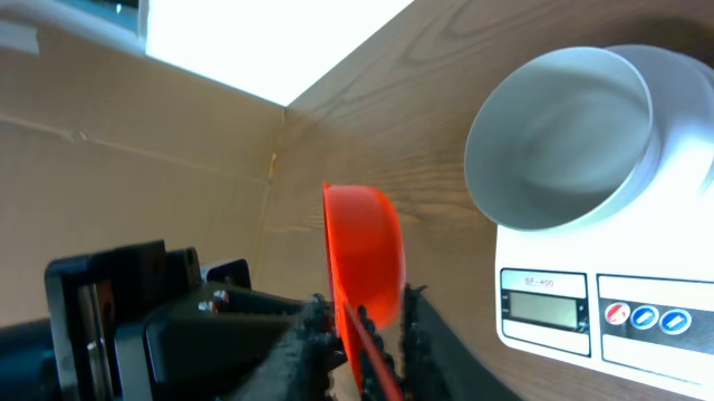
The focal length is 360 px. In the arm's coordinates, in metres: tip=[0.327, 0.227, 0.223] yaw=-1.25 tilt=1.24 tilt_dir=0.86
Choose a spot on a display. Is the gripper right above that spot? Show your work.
Display: pixel (541, 307)
Where the gripper would land: (680, 371)
Offset right in the picture ≈ -0.067 m
Offset up in the picture ≈ 0.046 m
Picture right, in the arm's axes = (cos(yaw), sin(yaw)) = (cos(-1.25), sin(-1.25)) = (0.315, -0.949)
Picture up, in the arm's axes = (-sin(yaw), cos(yaw)) = (0.949, 0.315)
Move = offset right × picture right + offset up × picture up = -0.067 × (0.315, -0.949) + 0.046 × (0.949, 0.315) = (0.023, 0.078) m
New position = tip + move = (0.327, 0.227) + (0.023, 0.078) = (0.350, 0.305) m
Length of the move = √(0.023² + 0.078²) = 0.081 m
Lined up (within 0.02 m)? 0.081 ≥ 0.02, so no
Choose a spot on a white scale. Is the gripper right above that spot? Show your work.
White scale: pixel (606, 283)
Where the gripper would land: (680, 371)
Offset right in the picture ≈ -0.018 m
Offset up in the picture ≈ 0.052 m
Picture right, in the arm's axes = (cos(yaw), sin(yaw)) = (cos(-1.25), sin(-1.25)) = (0.315, -0.949)
Picture up, in the arm's axes = (-sin(yaw), cos(yaw)) = (0.949, 0.315)
Move = offset right × picture right + offset up × picture up = -0.018 × (0.315, -0.949) + 0.052 × (0.949, 0.315) = (0.044, 0.033) m
New position = tip + move = (0.327, 0.227) + (0.044, 0.033) = (0.371, 0.260) m
Length of the move = √(0.044² + 0.033²) = 0.055 m
Lined up (within 0.02 m)? 0.055 ≥ 0.02, so no
